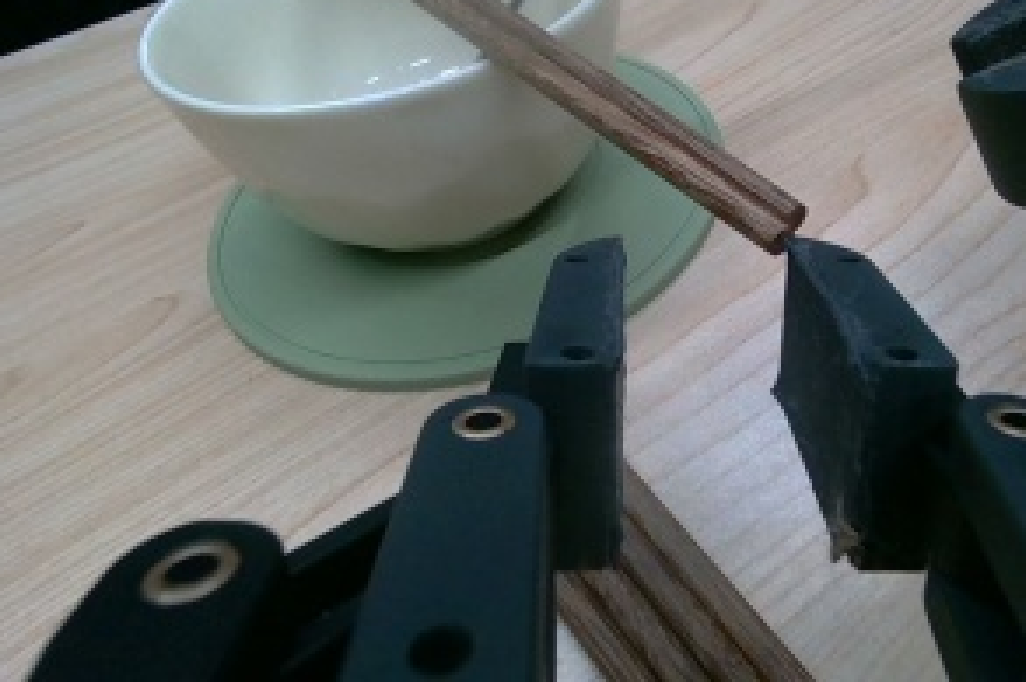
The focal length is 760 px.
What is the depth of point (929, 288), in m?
0.191
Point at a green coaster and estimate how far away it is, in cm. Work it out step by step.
Position in the image: (369, 320)
Edge pixels: (215, 303), (698, 242)
Apparent size = √((698 - 215)² + (303 - 242)²) = 487 px
Physical size ≈ 13.7 cm
Depth = focal length · physical size / apparent size = 760 · 13.7 / 487 = 21.4 cm
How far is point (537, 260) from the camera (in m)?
0.208
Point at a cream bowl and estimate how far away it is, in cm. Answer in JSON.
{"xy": [390, 138], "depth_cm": 15.8}
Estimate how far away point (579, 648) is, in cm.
13.6
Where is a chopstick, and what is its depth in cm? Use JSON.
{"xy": [740, 197], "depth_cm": 10.8}
